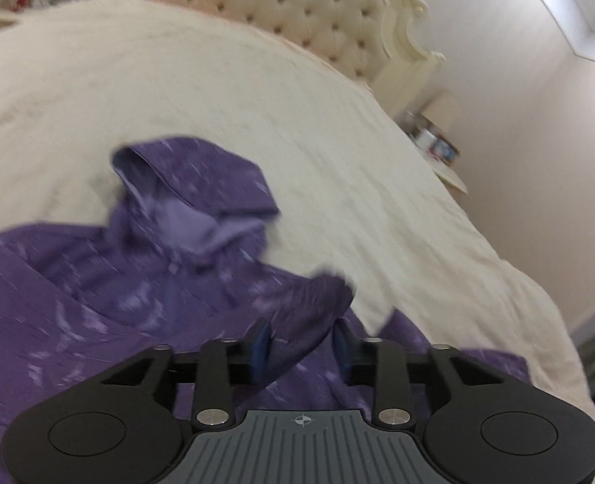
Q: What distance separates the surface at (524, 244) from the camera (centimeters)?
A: 153.5 cm.
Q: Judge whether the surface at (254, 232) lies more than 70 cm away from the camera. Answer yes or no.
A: No.
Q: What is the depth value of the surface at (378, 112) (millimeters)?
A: 1132 mm.
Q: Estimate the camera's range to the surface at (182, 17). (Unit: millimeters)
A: 809 mm.
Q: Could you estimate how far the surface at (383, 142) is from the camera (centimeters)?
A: 90.7 cm.
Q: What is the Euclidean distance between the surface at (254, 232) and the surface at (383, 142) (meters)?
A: 0.680 m.
